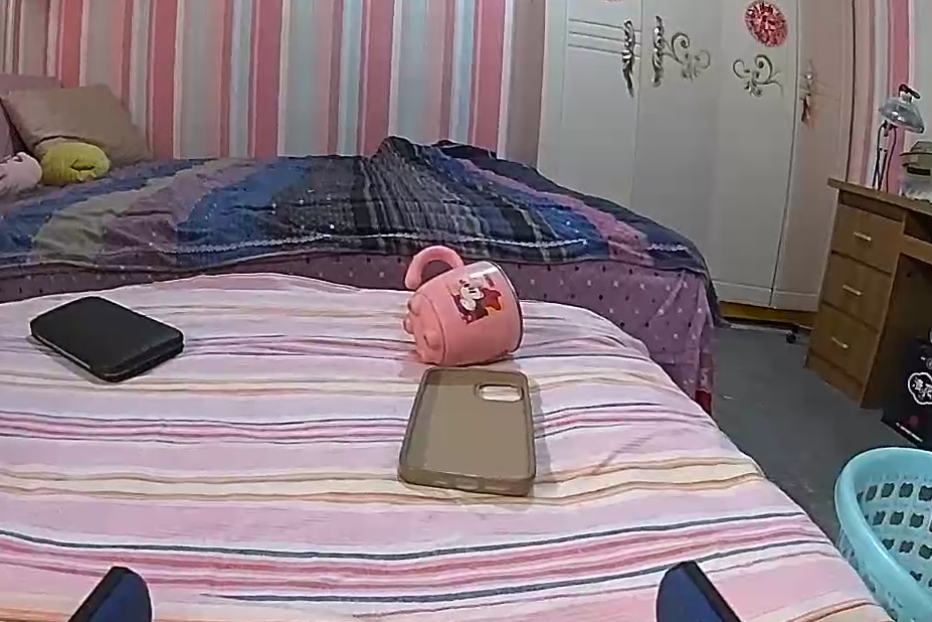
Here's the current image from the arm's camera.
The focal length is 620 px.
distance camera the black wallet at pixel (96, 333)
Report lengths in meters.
0.480 meters
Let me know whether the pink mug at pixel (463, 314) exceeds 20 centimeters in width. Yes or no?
no
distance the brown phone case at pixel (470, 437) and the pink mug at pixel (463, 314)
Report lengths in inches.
4.5 inches
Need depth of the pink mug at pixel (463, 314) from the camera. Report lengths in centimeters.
45.4 centimeters
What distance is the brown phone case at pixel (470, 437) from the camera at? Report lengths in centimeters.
37.6 centimeters
